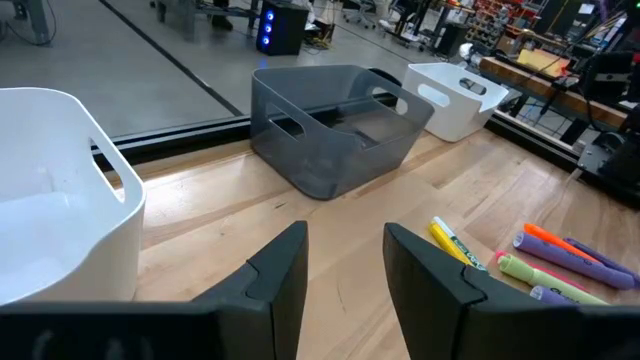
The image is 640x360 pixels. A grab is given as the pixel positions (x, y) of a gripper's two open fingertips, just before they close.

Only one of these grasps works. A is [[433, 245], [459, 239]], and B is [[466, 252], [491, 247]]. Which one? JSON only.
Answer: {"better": "A", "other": "misses"}

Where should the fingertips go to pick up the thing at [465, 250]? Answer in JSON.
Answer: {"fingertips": [[417, 240], [467, 237]]}

